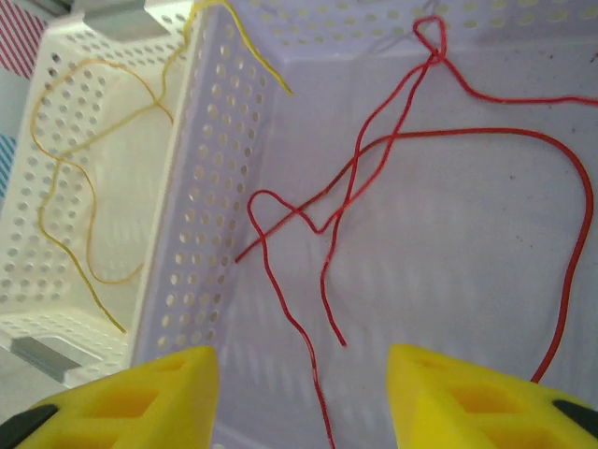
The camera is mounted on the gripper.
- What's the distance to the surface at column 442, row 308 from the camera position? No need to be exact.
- 23 centimeters
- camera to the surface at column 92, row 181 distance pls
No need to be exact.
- 40 centimeters
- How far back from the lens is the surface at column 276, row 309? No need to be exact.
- 28 centimeters
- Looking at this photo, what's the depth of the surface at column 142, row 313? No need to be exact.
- 24 centimeters
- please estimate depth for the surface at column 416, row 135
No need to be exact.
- 25 centimeters
